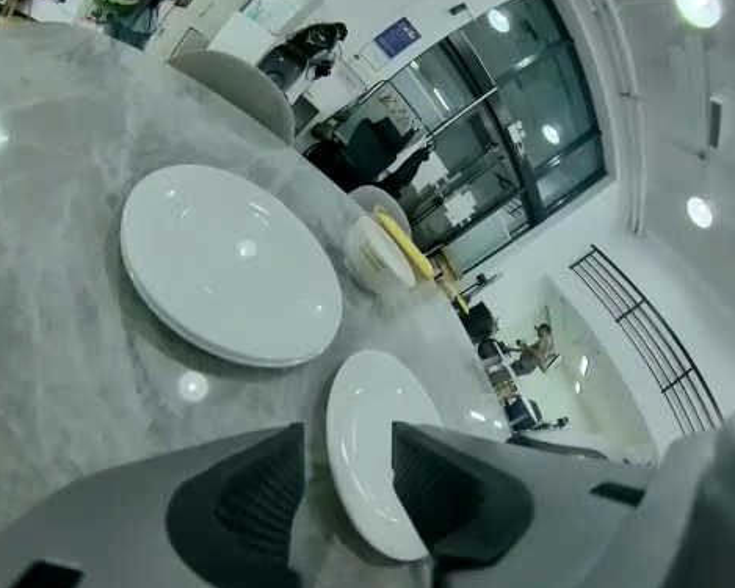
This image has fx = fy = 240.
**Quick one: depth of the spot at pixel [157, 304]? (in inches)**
2.9 inches.

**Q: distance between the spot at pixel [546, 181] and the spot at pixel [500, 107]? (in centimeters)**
164.2 centimeters.

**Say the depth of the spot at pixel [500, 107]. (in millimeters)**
2506 millimeters.

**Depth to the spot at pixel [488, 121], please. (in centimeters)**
267.3 centimeters.

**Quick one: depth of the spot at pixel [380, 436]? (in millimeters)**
148 millimeters.

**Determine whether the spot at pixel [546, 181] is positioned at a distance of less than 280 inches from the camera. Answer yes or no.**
Yes.

